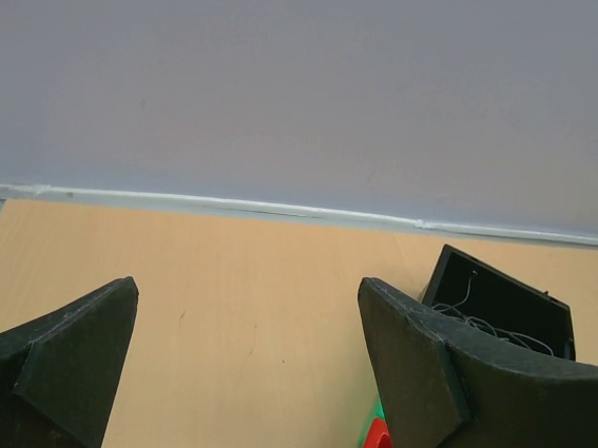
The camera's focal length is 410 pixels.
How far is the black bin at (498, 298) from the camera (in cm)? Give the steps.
Actual size ≈ 16.2 cm
Opposite edges: (432, 273), (573, 335)
Apparent size = √((573 - 432)² + (335 - 273)²) = 154 px
Distance = focal length × actual size / apparent size = 410 × 16.2 / 154 = 43.1 cm
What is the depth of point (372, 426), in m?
0.300
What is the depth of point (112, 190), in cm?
54.8
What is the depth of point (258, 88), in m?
0.464
